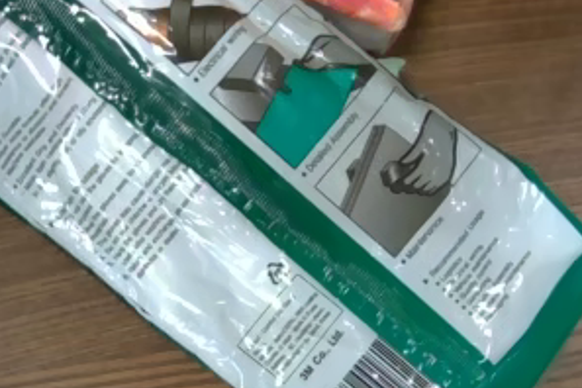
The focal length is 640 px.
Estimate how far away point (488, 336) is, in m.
0.24
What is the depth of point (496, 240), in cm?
23.1
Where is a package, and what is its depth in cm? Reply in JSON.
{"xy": [359, 261], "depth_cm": 22.5}
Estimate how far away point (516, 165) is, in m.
0.23
